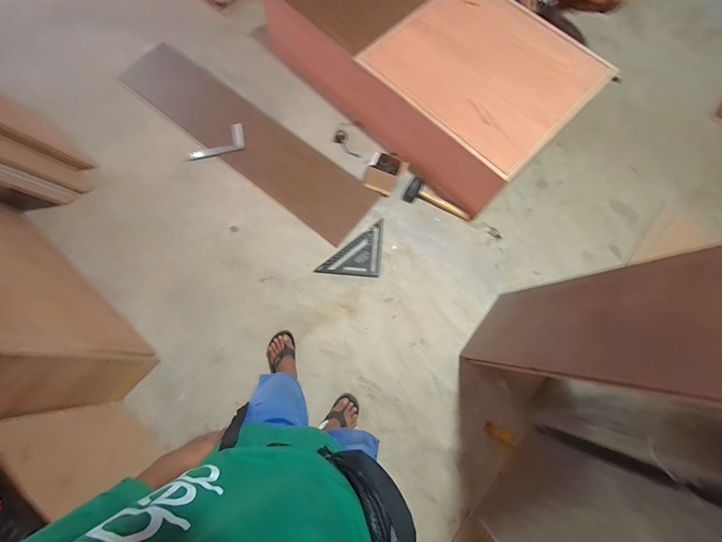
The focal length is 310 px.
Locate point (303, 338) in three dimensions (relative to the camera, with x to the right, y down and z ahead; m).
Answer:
(-0.254, 0.299, 1.381)

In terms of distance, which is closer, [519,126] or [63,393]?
[63,393]

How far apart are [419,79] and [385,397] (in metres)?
1.40

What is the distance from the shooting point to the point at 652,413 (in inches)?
30.03

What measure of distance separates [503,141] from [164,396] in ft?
5.83

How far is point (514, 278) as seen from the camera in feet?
4.79

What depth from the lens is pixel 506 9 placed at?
56.79 inches

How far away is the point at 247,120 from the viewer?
5.516 feet

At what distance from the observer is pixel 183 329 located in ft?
4.62

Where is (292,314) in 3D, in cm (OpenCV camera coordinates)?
(-31.2, 19.9, 142.1)

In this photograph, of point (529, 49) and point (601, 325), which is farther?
point (529, 49)

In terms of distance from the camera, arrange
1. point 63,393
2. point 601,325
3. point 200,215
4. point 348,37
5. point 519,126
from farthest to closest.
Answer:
point 348,37 > point 200,215 > point 519,126 > point 63,393 > point 601,325

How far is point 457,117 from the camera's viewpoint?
1.36 metres

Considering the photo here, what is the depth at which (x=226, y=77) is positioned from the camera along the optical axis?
5.507 feet

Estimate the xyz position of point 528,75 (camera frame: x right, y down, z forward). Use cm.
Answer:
(73.8, -86.3, 137.5)

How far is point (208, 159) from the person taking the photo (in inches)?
65.70

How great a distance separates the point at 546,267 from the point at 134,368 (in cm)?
181.0

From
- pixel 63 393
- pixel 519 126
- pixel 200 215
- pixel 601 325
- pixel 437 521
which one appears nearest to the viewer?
pixel 601 325

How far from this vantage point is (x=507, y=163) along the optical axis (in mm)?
1262

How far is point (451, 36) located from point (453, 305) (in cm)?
124.1

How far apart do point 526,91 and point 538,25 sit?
13.12 inches

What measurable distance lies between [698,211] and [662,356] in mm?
1508

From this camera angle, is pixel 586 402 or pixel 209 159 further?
pixel 209 159
